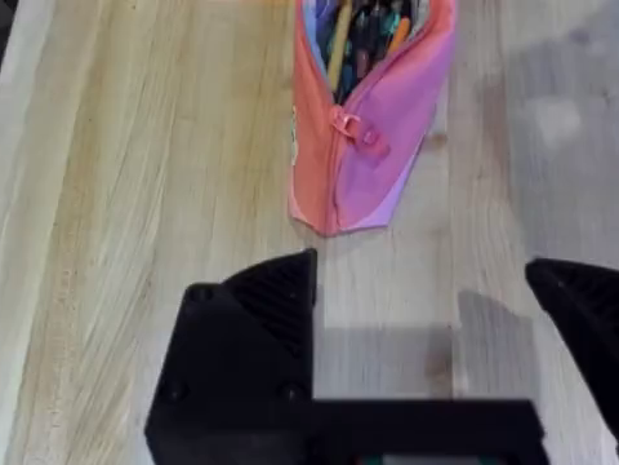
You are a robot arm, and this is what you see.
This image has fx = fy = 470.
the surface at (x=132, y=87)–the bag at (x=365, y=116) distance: 24cm
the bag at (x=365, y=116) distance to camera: 29cm
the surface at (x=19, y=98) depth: 43cm
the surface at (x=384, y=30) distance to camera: 37cm
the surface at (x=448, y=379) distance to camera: 32cm
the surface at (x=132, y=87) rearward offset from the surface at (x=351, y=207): 10cm
